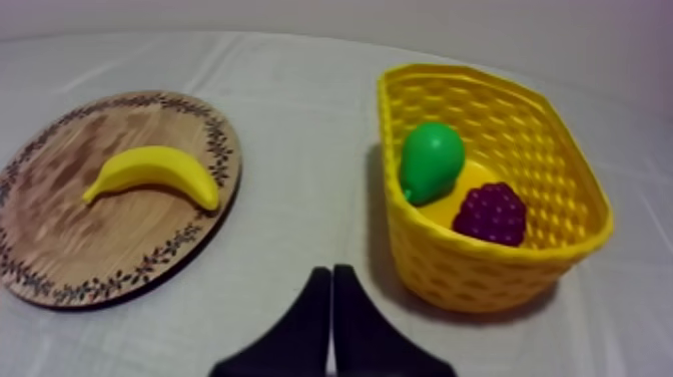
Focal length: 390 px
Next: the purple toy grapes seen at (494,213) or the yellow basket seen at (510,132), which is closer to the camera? The purple toy grapes.
